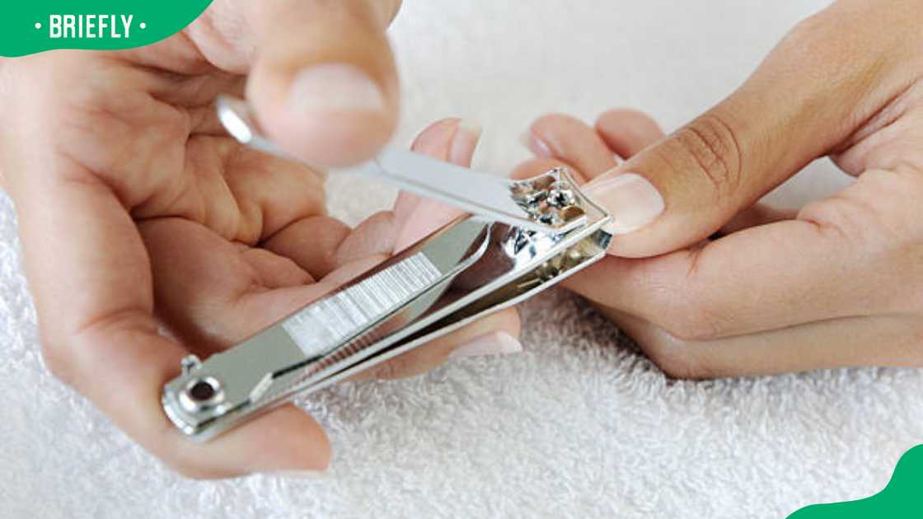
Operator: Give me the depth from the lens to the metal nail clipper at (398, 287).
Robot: 285 mm.
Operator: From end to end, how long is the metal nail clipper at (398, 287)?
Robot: 77 mm.
